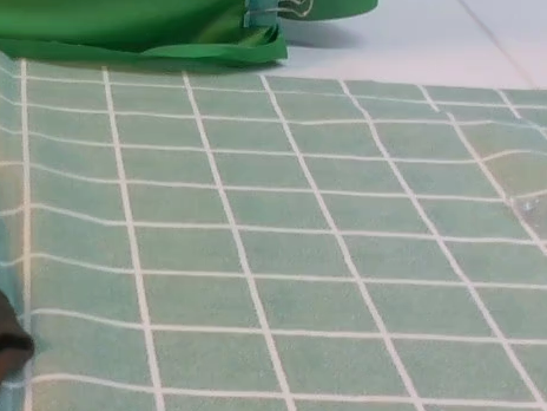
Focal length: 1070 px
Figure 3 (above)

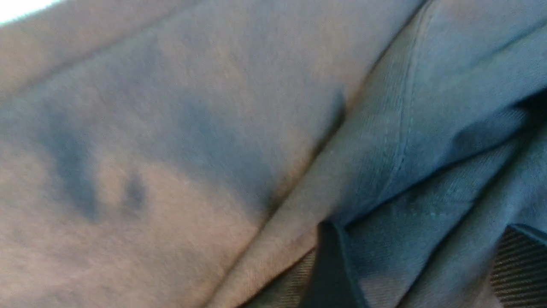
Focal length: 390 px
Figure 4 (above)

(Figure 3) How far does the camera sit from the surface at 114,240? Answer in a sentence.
Along the camera's viewing axis, the surface at 114,240 is 472 mm out.
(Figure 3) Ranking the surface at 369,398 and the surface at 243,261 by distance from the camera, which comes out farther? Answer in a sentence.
Out of the surface at 369,398 and the surface at 243,261, the one further from the camera is the surface at 243,261.
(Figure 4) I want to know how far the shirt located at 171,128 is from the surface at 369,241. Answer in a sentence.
The actual distance between the shirt located at 171,128 and the surface at 369,241 is close to 68 mm.
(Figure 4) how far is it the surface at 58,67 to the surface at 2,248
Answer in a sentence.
The actual distance between the surface at 58,67 and the surface at 2,248 is close to 51 mm.
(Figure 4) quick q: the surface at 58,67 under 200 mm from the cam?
Yes.
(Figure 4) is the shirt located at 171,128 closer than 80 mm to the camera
No.
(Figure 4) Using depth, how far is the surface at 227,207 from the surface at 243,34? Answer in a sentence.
As the crow flies, the surface at 227,207 to the surface at 243,34 is 53 mm.
